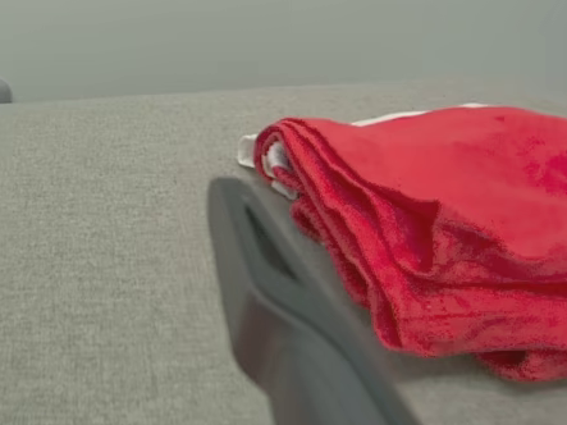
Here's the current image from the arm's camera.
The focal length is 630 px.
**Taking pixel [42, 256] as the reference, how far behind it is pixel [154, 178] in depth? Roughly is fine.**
6 centimetres

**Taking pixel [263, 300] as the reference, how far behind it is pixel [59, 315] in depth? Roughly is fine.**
13 centimetres

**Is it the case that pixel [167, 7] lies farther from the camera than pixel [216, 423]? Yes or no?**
yes

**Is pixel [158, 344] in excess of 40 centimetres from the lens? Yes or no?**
no

